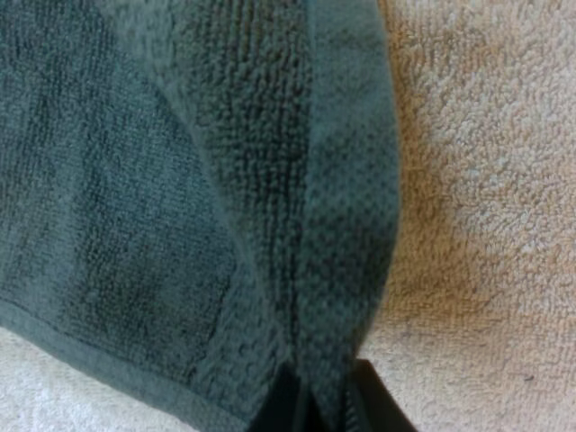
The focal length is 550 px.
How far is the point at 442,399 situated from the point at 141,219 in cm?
14.1

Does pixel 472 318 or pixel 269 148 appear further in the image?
pixel 472 318

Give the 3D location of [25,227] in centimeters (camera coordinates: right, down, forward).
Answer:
(-8.1, 0.1, 16.7)

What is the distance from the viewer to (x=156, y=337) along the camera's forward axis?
164 mm

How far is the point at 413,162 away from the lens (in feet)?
0.644

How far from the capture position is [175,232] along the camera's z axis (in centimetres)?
16.1

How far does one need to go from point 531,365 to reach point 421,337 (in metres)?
0.046

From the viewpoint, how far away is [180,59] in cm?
13.7

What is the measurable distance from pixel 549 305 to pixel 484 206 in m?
0.049

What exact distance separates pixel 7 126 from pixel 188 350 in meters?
0.083

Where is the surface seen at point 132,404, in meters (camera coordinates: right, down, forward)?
(-0.063, 0.070, 0.216)

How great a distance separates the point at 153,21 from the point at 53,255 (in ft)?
0.247

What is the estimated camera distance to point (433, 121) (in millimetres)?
192

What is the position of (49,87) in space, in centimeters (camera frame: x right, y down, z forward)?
(-7.0, -3.9, 15.7)

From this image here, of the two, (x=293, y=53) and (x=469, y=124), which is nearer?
(x=293, y=53)

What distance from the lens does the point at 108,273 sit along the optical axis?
16.4 cm

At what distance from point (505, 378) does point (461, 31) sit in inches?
5.30

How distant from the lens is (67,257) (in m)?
0.165

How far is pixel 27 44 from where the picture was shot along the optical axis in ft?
0.505

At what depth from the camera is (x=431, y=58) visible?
7.36 inches
